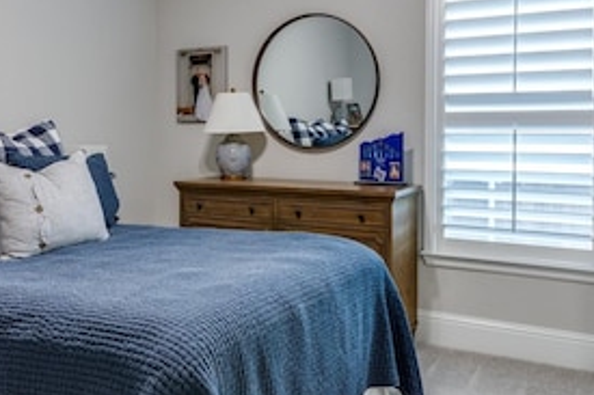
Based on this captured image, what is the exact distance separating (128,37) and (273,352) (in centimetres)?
307

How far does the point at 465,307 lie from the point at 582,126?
1135 millimetres

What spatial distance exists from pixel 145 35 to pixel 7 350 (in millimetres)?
3221

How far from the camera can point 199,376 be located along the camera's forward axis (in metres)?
1.49

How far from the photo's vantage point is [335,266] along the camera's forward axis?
2383mm

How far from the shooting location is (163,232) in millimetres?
2953

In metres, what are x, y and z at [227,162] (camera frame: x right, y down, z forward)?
(-0.44, -0.22, 4.08)

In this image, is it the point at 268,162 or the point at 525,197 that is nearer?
the point at 525,197

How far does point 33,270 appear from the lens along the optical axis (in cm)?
213

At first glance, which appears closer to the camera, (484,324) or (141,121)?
(484,324)

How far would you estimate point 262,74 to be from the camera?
4.22 m

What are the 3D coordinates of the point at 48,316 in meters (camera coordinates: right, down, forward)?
(-0.63, 0.30, 1.67)

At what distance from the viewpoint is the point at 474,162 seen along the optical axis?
3695 mm

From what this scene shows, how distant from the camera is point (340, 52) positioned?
3961mm

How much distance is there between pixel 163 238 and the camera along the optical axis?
278 cm

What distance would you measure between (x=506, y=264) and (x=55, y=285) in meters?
2.53

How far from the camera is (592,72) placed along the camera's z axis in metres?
3.39

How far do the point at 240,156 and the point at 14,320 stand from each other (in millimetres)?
2494

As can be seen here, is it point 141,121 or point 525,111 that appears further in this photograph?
point 141,121

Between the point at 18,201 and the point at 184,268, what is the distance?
74 centimetres

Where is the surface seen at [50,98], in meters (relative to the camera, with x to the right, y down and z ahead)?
(-1.44, -0.58, 3.70)
